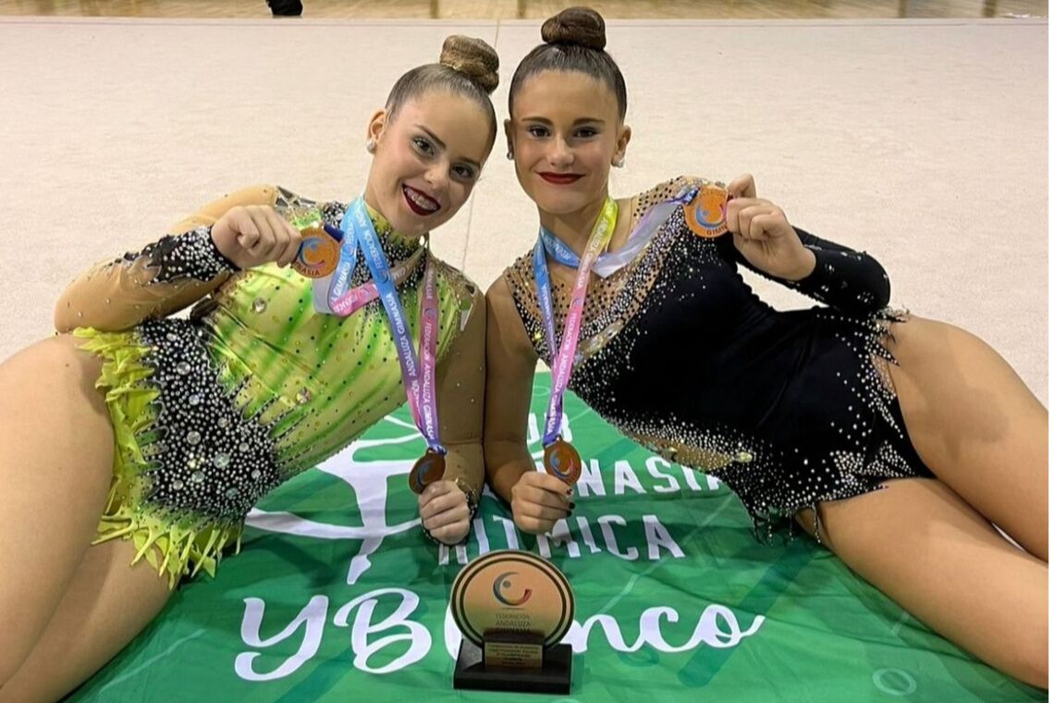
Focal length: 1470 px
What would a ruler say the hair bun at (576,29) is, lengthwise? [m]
0.09 metres
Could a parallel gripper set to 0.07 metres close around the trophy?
no
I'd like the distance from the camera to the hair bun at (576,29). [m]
2.10 metres
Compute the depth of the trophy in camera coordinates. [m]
1.93 metres
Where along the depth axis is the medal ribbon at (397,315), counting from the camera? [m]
2.08 metres
